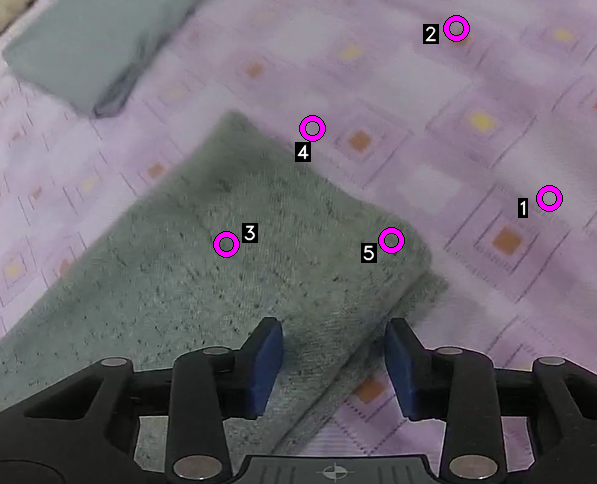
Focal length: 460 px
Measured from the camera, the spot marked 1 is 16 cm away.
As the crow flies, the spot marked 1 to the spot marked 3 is 13 cm.
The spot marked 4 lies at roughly 22 cm from the camera.
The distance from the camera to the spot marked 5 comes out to 17 cm.
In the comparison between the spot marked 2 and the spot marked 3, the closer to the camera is the spot marked 3.
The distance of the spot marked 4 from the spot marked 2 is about 10 cm.
